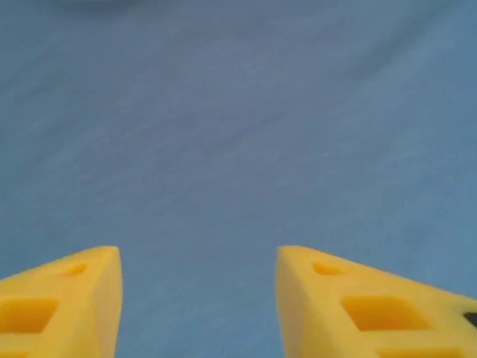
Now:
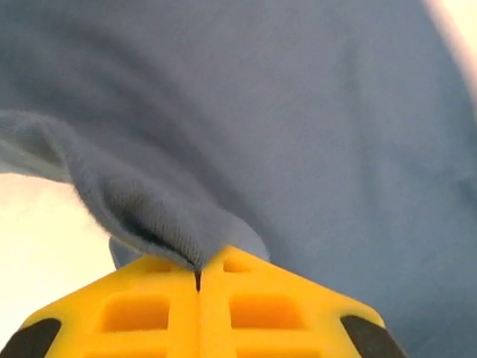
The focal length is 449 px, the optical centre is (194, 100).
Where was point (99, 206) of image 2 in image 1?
moved
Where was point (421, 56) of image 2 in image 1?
out of view
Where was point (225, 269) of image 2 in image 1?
on the gripper
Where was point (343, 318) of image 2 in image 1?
on the gripper
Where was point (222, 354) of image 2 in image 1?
on the gripper
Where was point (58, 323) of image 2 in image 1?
on the gripper
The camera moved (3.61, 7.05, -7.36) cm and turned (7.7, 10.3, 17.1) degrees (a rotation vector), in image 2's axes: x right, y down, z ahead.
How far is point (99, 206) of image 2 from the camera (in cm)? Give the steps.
In image 1: it moved, so can't triangulate
Estimated depth ≈ 8.6 cm
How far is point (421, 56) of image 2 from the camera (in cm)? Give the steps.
In image 1: out of view, so can't triangulate
Estimated depth ≈ 44.5 cm
